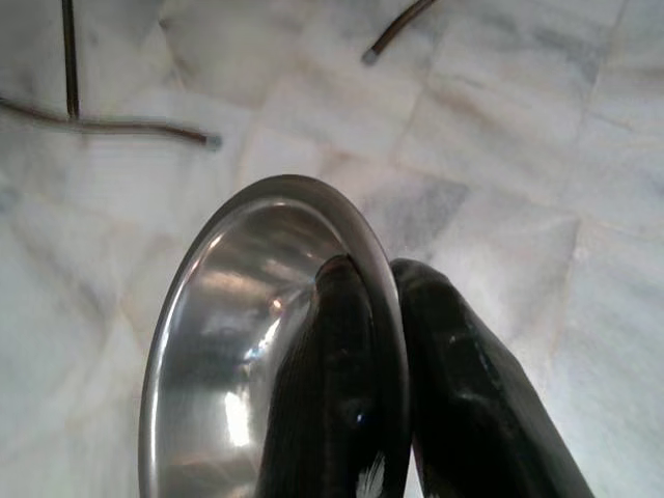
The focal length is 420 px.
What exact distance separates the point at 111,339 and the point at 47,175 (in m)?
0.37

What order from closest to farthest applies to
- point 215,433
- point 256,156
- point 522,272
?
1. point 215,433
2. point 522,272
3. point 256,156

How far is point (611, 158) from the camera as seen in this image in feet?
2.27

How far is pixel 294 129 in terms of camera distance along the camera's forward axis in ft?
2.61

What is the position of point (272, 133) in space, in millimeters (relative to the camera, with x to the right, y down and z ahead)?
(-112, -216, 797)

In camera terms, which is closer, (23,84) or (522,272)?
(522,272)

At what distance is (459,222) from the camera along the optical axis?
687mm

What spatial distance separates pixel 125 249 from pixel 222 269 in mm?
717

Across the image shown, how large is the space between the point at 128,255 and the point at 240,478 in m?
0.73

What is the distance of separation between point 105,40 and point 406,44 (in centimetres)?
64.3

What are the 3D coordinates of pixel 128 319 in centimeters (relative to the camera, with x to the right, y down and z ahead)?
(-36.1, 12.9, 73.9)

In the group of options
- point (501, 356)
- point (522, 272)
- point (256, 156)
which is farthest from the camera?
point (256, 156)

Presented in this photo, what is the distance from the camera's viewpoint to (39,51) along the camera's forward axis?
907 mm

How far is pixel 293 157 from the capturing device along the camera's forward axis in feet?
2.55

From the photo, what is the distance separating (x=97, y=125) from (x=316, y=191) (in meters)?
0.75

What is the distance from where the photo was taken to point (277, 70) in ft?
2.73

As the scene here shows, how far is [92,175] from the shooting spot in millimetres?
826

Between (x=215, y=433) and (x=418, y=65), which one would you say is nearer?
(x=215, y=433)

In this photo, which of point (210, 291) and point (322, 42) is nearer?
point (210, 291)

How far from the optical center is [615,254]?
64.5 cm

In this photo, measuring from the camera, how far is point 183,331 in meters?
0.16

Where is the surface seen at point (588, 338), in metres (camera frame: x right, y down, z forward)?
(0.382, 0.137, 0.615)

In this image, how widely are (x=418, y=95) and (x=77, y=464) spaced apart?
33.75 inches
